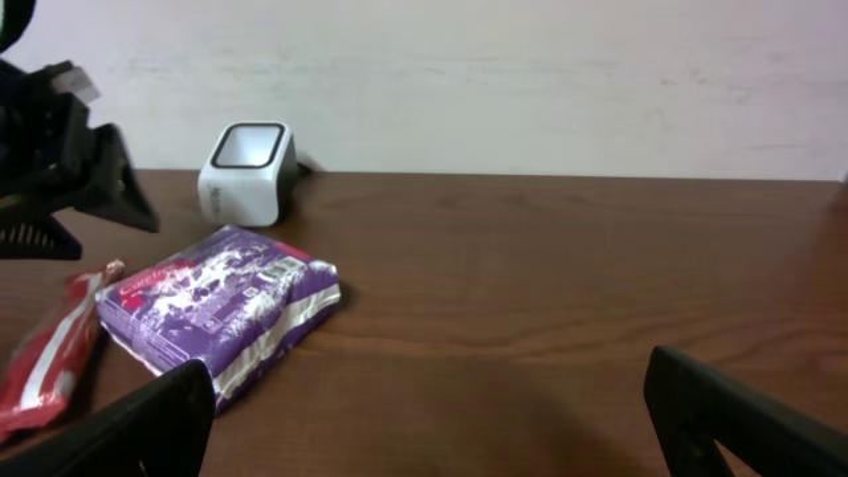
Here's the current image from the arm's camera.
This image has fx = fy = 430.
What's the distance between the gripper's fingertips and the red snack bar (inches)?
Answer:
12.3
